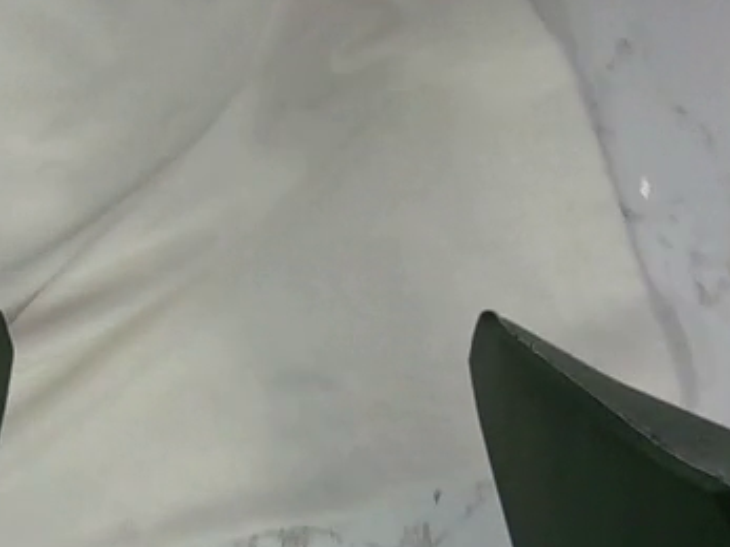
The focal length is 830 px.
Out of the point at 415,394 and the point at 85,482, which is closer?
the point at 415,394

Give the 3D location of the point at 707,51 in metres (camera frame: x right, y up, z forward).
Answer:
(0.095, 0.062, 0.240)

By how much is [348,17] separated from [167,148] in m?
0.071

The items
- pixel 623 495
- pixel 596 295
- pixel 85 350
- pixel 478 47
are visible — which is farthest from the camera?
pixel 85 350

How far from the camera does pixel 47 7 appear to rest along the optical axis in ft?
0.818

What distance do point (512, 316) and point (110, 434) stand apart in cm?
14.9

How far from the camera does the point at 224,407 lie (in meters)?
0.288

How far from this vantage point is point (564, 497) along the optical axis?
0.374 feet

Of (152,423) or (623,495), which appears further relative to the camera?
(152,423)

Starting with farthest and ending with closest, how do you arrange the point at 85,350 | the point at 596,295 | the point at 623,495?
the point at 85,350 > the point at 596,295 > the point at 623,495

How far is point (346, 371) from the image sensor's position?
0.279m

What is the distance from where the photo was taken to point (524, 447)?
0.129 meters

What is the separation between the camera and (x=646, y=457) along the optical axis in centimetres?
9.2

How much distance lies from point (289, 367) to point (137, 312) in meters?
0.056

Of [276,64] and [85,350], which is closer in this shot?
[276,64]

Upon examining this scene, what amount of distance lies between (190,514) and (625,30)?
0.718ft

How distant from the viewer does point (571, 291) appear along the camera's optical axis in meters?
0.265

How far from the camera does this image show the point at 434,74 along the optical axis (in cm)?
24.7

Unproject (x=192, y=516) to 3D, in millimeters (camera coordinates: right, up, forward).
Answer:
(-64, -90, 304)

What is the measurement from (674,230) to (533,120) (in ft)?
0.173

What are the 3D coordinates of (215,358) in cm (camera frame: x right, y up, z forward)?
(-5.2, -2.9, 28.2)

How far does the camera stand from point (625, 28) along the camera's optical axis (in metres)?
0.239
